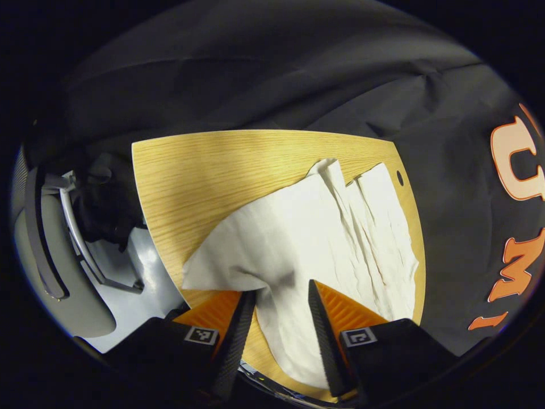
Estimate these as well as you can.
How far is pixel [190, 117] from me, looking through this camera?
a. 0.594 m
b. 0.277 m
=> a
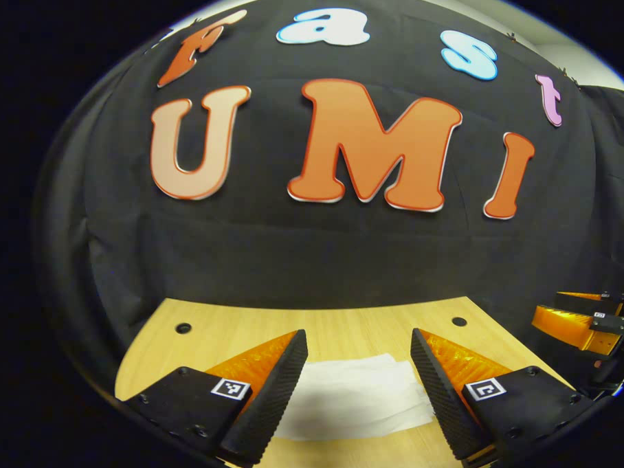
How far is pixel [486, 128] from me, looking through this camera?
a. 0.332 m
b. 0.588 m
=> a
